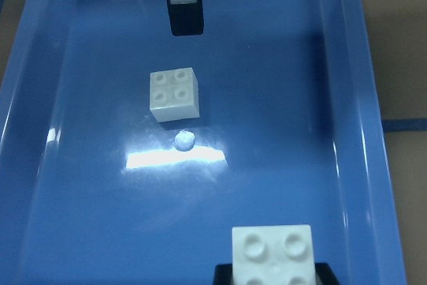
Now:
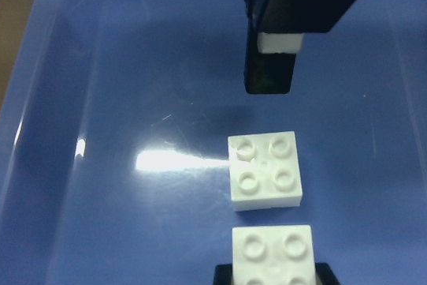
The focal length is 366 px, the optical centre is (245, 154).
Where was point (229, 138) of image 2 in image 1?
[151, 74]
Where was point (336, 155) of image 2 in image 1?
[225, 85]
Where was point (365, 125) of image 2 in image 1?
[246, 65]
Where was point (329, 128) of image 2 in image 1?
[223, 68]
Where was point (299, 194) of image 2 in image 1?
[190, 103]
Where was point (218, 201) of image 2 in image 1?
[148, 117]
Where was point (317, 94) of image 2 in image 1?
[217, 47]
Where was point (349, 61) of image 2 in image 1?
[239, 25]
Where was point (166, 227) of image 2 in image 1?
[115, 134]
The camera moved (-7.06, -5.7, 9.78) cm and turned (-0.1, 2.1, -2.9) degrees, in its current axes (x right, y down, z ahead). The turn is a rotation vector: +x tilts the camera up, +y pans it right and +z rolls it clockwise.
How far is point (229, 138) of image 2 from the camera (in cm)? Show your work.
In image 1: (151, 74)
Lens distortion: small
With the camera's turn undone = (151, 74) rotated by (0.1, -2.1, 2.9) degrees = (141, 67)
Parallax in x = 141 - 229 = -88 px
Pixels from centre = 141 - 245 = -104 px
Depth = (focal length · move right - pixels from centre · move ahead) / parallax = (366 · (-7.06) - (-104) · 9.78) / (-88) = (-2583.96 - (-1017.12)) / (-88) = -1566.84 / (-88) = 17.8 cm
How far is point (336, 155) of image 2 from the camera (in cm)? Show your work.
In image 1: (225, 85)
Lens distortion: small
With the camera's turn undone = (225, 85) rotated by (0.1, -2.1, 2.9) degrees = (215, 83)
Parallax in x = 215 - 336 = -121 px
Pixels from centre = 215 - 245 = -30 px
Depth = (focal length · move right - pixels from centre · move ahead) / parallax = (366 · (-7.06) - (-30) · 9.78) / (-121) = (-2583.96 - (-293.4)) / (-121) = -2290.56 / (-121) = 18.9 cm
